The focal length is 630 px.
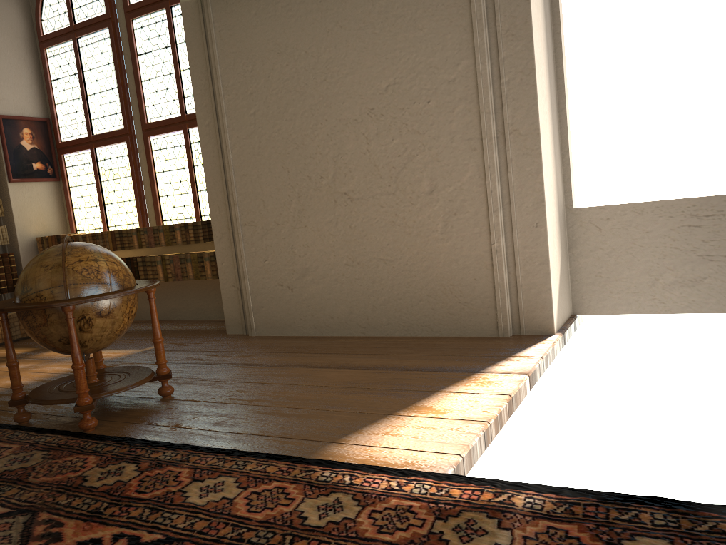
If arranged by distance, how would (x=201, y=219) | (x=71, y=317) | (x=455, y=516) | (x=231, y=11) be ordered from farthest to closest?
(x=201, y=219), (x=231, y=11), (x=71, y=317), (x=455, y=516)

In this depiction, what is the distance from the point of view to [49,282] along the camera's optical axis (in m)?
4.66

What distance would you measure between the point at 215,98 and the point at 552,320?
458 centimetres

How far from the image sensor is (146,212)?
9.50 m

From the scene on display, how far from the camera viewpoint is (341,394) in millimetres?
4875

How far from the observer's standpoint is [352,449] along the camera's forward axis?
3.75m

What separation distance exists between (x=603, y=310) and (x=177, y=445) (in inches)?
181

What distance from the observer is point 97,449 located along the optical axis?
13.7 ft

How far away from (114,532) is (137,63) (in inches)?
302

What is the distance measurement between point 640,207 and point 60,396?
18.2 ft

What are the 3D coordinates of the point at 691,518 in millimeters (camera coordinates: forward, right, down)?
(2559, 1338, 1004)

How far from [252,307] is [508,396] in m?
3.98

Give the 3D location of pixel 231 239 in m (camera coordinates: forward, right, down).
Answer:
(7.66, -1.59, -0.40)

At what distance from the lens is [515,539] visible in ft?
8.37

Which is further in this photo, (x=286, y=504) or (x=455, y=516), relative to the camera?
(x=286, y=504)

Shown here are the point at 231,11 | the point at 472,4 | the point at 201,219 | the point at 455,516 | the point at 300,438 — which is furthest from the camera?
the point at 201,219

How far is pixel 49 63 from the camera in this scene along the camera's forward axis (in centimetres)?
998

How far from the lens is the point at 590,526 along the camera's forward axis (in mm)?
2574

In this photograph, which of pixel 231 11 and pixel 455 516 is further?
pixel 231 11

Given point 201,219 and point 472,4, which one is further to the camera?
point 201,219

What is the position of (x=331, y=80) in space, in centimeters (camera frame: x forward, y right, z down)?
(663, -32, -199)

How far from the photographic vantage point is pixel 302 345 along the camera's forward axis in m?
6.77

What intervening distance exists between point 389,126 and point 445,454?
3810 mm
